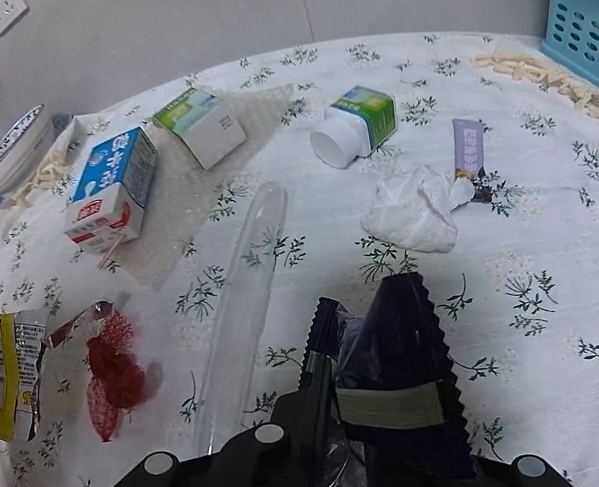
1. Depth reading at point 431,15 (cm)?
From the lens, point 431,15 is about 37.1 cm away.
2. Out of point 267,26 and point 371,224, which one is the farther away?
Between point 267,26 and point 371,224, the one lying at greater depth is point 267,26.
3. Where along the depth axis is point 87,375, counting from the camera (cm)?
Point 87,375 has a depth from the camera of 23.3 cm.
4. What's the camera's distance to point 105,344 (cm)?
From where the picture was taken, point 105,344 is about 22.1 cm away.
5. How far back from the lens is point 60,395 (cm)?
Measured from the camera, point 60,395 is 23.0 cm away.
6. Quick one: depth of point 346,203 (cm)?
The distance from the camera to point 346,203 comes out to 25.7 cm.
